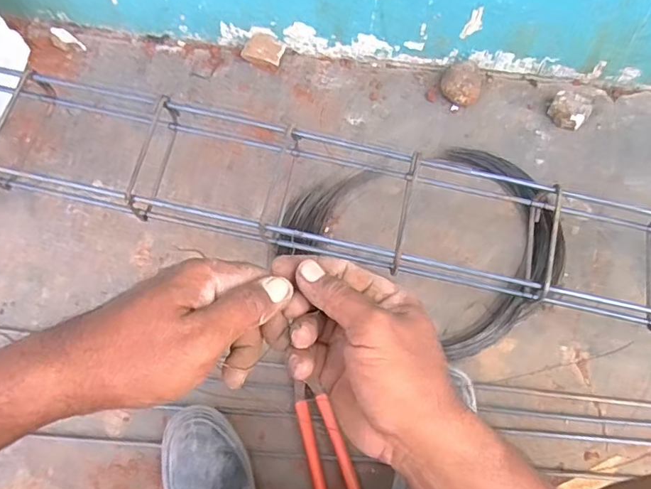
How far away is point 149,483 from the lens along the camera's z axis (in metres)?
0.743

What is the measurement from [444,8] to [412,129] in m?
0.194

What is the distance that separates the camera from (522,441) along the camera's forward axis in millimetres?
708

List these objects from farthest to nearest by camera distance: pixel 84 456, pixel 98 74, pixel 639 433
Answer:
pixel 98 74 → pixel 84 456 → pixel 639 433

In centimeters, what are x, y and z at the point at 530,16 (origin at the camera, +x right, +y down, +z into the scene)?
(31.4, -34.8, 78.3)

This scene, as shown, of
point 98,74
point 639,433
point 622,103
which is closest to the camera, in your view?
point 639,433

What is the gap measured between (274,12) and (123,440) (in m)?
0.691

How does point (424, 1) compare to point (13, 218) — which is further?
point (13, 218)

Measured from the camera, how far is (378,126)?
90.3cm

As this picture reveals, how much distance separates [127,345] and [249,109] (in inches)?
28.17

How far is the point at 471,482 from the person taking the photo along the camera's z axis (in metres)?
0.290

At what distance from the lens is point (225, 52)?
98.1cm

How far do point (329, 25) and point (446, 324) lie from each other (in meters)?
0.525

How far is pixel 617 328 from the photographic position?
0.740 m

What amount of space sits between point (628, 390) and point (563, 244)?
0.758 ft

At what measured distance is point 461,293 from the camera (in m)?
0.781

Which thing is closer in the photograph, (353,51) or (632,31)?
(632,31)

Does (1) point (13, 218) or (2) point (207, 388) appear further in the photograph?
(1) point (13, 218)

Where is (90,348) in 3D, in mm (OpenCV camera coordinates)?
(-119, 53, 284)

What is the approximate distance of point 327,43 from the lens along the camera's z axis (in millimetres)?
923

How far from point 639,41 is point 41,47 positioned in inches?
40.25

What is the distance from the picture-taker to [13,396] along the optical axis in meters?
0.266

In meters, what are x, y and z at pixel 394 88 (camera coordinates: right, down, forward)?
(0.123, -0.273, 0.922)
